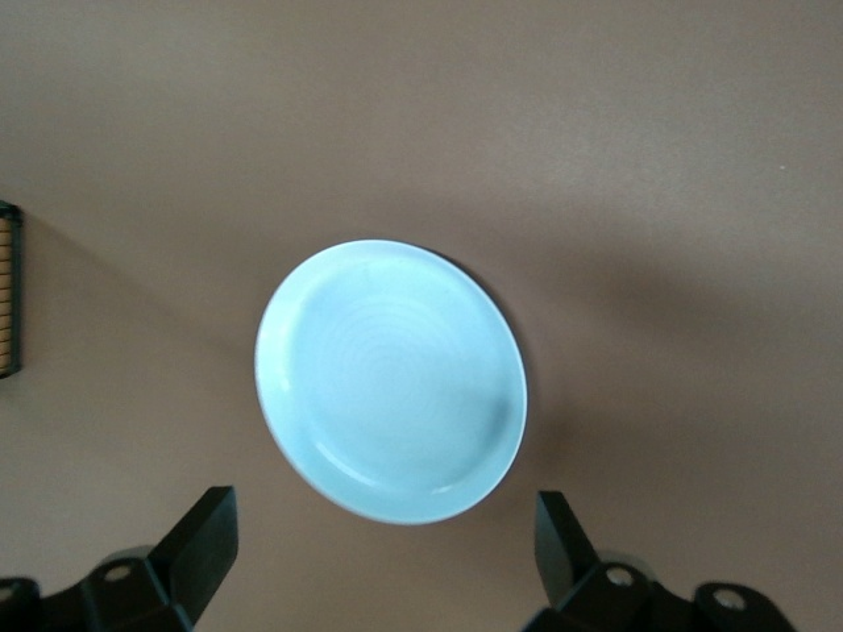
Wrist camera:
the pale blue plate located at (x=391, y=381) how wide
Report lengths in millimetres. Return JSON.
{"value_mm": 186}
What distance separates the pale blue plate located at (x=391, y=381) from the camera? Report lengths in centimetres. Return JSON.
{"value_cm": 33}
